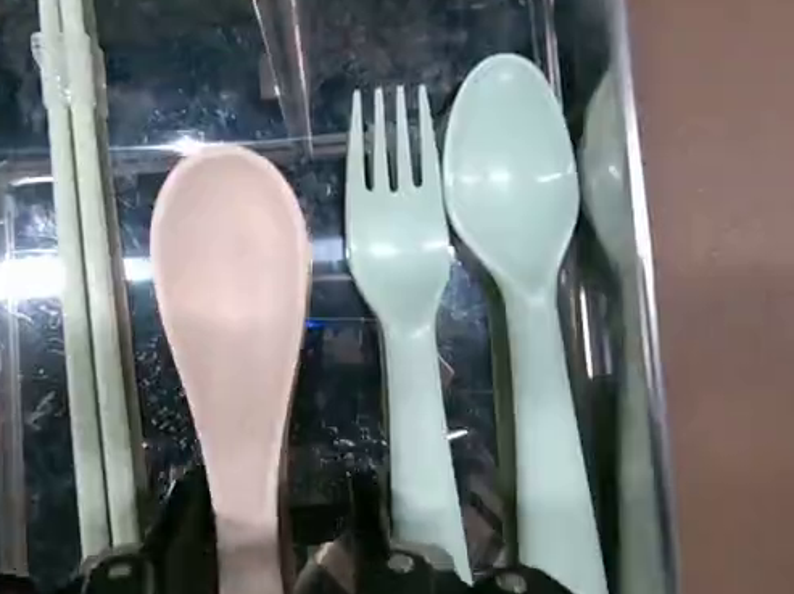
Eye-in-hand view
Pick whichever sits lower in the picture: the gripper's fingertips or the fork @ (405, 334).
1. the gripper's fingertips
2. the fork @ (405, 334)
1
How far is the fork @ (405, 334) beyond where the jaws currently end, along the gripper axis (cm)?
0.5 cm
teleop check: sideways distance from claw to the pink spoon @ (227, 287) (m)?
0.011 m to the left
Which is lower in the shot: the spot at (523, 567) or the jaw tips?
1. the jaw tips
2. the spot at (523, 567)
2
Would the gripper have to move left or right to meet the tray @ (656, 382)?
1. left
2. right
2
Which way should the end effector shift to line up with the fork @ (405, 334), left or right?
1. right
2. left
1
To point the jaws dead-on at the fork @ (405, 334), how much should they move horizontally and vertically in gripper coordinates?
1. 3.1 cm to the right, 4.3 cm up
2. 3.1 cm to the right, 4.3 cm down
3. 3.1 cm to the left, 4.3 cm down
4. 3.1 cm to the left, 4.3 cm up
1
